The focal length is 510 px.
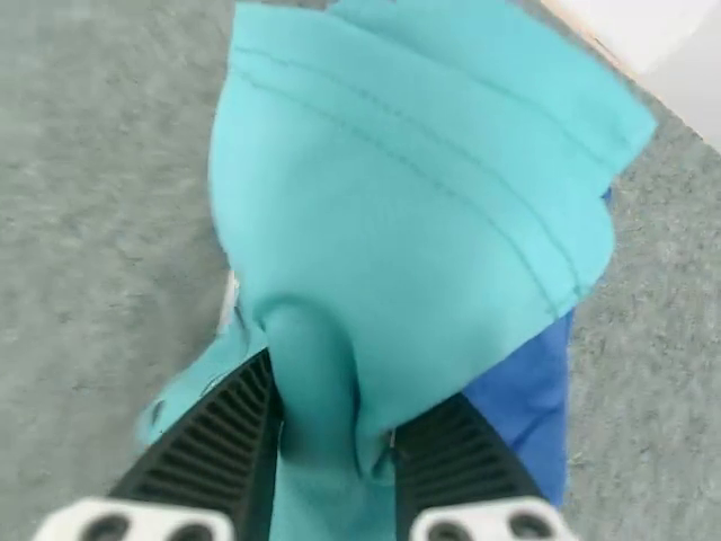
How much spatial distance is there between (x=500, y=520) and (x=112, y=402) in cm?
20.7

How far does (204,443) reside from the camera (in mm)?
91

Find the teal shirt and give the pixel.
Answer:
(417,203)

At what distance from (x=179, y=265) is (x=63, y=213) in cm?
6.0

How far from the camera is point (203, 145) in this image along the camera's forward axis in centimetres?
25.7

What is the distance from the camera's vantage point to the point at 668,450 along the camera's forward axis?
0.25m

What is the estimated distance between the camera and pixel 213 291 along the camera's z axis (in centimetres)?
24.4

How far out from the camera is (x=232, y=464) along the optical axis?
0.286 feet

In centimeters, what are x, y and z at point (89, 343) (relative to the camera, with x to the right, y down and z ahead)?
(-12.9, 3.3, 23.3)

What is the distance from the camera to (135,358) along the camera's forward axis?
0.768 feet

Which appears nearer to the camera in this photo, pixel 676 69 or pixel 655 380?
pixel 655 380

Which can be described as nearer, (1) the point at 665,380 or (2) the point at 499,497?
(2) the point at 499,497

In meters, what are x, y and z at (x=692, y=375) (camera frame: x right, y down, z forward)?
(0.166, 0.054, 0.264)

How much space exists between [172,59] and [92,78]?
41 millimetres

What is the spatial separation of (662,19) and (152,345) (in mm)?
336

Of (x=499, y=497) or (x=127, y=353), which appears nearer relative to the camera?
(x=499, y=497)

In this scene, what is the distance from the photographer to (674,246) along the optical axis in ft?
0.91

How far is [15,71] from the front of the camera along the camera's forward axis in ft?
0.83

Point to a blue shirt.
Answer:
(524, 395)
